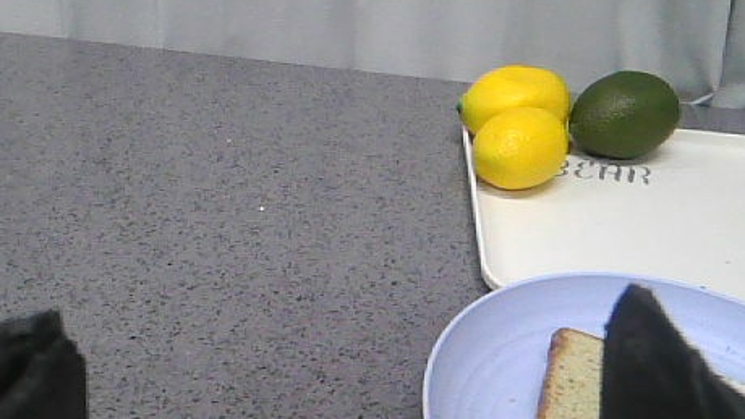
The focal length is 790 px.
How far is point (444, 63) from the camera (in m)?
0.758
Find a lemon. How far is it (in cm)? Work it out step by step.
Position in the image: (519, 149)
Edge pixels: (473, 148), (566, 148)
Span in pixels = 566 − 473 = 93 px
Actual span ≈ 6.4 cm
Distance from the camera = focal length × actual span ÷ span in pixels = 790 × 6.4 ÷ 93 = 54.4 cm
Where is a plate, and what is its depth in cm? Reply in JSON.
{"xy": [483, 376], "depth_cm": 37.9}
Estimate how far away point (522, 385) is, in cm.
38.3
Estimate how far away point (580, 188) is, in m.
0.578
